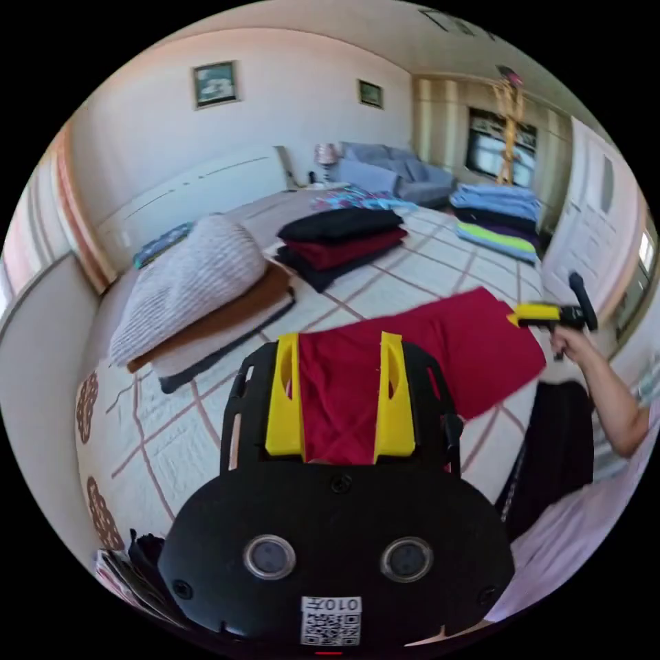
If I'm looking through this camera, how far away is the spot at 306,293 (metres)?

Approximately 0.51 metres.

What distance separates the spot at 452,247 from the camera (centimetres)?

64 centimetres, roughly.

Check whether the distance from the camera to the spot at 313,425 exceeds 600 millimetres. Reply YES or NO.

NO.

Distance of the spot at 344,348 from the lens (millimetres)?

The depth is 374 millimetres.

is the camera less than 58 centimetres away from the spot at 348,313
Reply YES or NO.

YES.

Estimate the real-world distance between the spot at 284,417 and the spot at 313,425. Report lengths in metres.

That's roughly 0.24 metres.

